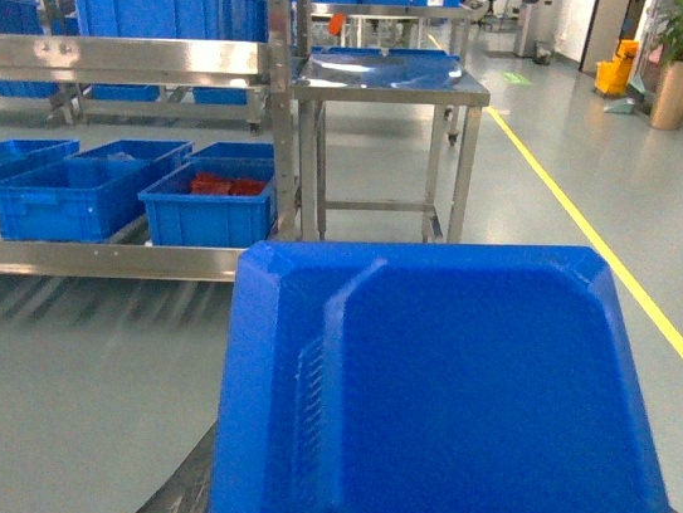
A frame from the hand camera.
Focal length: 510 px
Report the point-to-point distance between pixel 29,213 and pixel 157,204. Report lengths in cm.
Answer:
39 cm.
Tell me by how much pixel 130,200 is farther from the camera than pixel 593,357. Report lengths in cm.
Answer:
160 cm.
Let me know the depth of pixel 157,204. Report lengths in cm.
Answer:
144 cm.
How far into the scene is pixel 67,193, counting from the camera in cm?
Answer:
146 cm.
How far away does pixel 279,28 sit from the point where this was shot in cm?
Answer:
128 cm.
What's the z-distance of pixel 29,213 from the camera in cm?
Answer:
149 cm.
